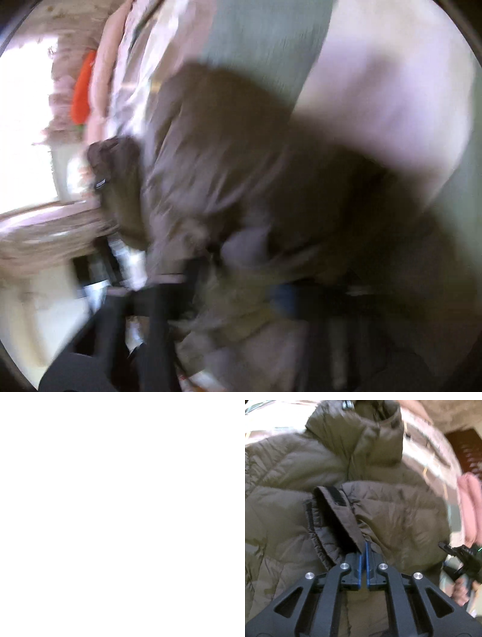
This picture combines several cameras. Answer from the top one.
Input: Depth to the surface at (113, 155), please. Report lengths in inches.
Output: ~13.0 inches
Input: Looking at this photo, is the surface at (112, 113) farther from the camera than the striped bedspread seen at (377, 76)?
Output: Yes
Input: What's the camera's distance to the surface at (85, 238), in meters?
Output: ~1.326 meters
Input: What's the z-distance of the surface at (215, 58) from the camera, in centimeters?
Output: ~18.1 centimeters
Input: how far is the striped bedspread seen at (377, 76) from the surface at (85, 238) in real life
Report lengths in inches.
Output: ~81.2 inches
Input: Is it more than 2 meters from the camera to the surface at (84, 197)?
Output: No
